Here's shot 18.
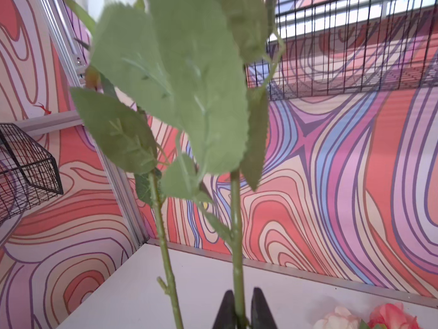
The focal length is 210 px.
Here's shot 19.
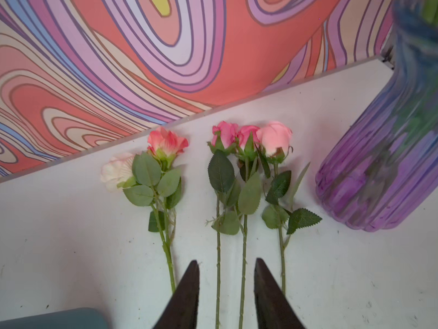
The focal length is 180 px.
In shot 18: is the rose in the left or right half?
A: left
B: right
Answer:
B
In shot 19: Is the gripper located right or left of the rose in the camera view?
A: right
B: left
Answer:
A
